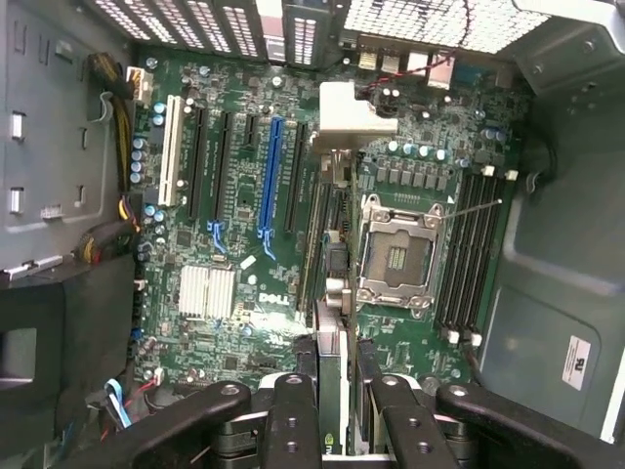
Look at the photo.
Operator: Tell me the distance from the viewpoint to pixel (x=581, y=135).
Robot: About 26 cm.
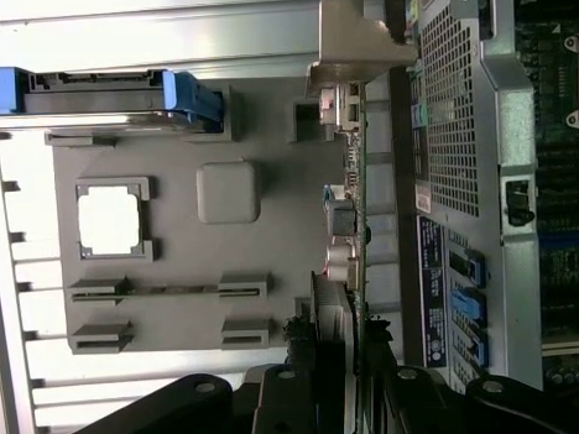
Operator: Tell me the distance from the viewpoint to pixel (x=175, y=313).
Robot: About 39 cm.
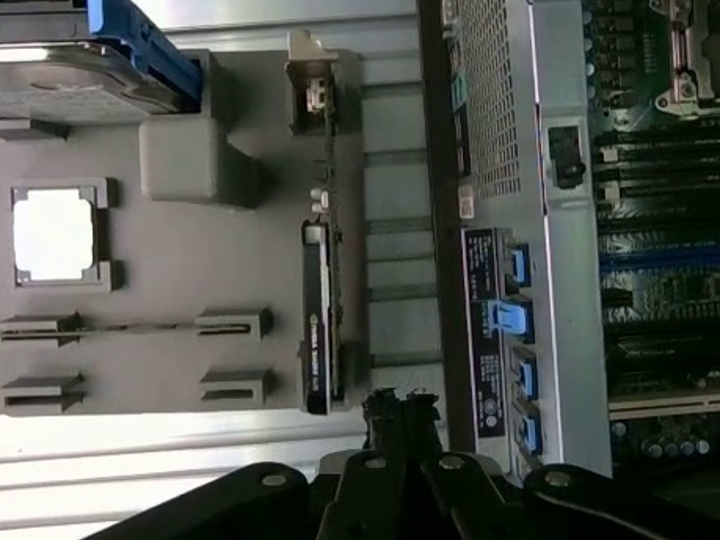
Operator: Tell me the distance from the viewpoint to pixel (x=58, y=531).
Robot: About 38 cm.
